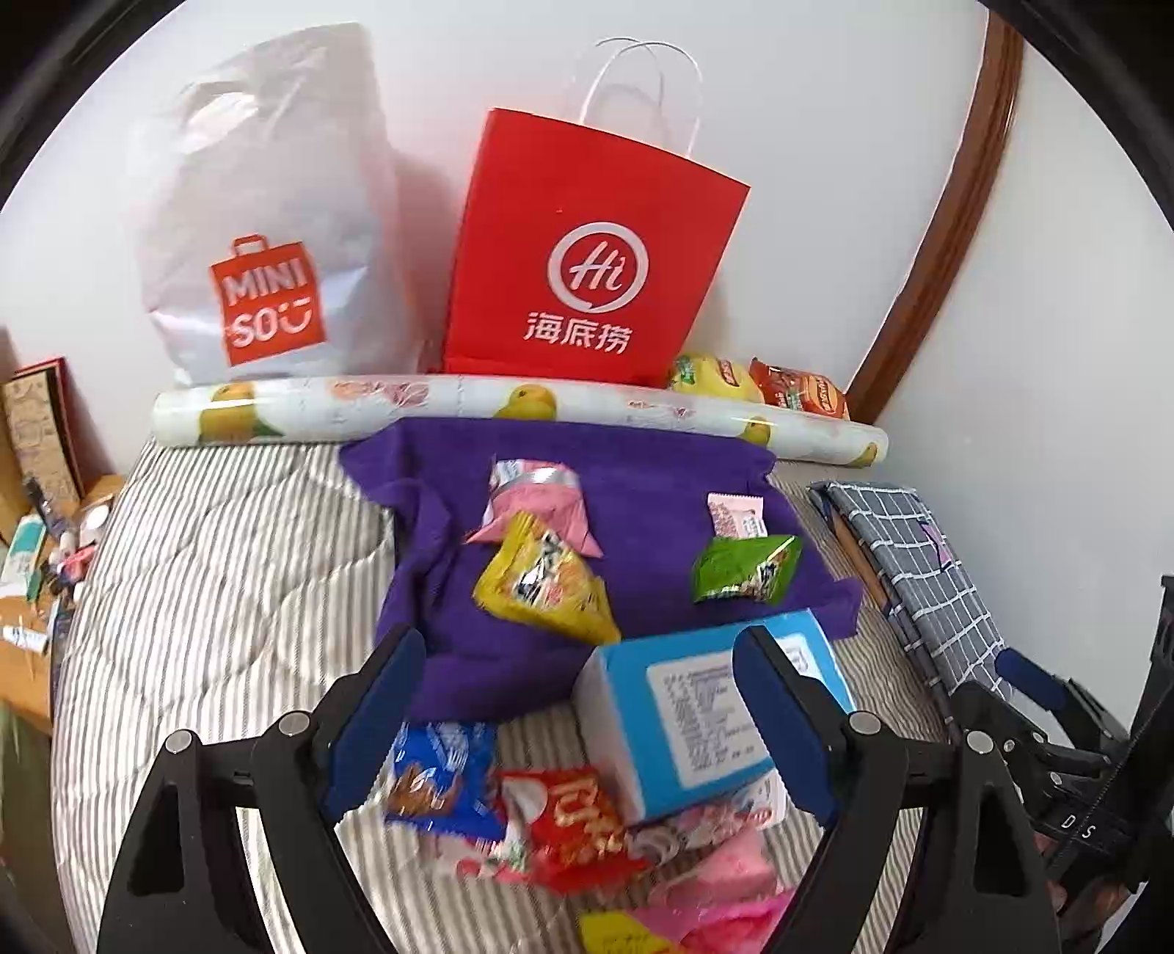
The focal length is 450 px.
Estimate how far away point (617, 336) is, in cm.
39.3
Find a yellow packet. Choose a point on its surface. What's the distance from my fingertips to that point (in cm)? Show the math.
Where the fingertips would meet: pixel (579, 627), depth ≈ 13.1 cm
Yellow packet: pixel (536, 581), depth ≈ 24.6 cm
Forward = object depth − fingertip depth = 24.6 − 13.1 = 11.5 cm
Right of the fingertips ≈ -2.4 cm
Down from the fingertips ≈ 0.4 cm
Straight-line distance = √(forward² + right² + down²) = √(11.5² + (-2.4)² + 0.4²) = 11.8 cm
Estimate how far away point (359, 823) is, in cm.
16.3
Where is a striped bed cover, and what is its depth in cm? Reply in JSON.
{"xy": [242, 571], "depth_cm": 23.4}
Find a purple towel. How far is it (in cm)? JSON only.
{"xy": [646, 481], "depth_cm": 39.9}
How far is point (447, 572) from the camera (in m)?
0.274
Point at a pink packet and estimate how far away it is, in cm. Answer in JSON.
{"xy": [544, 488], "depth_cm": 28.6}
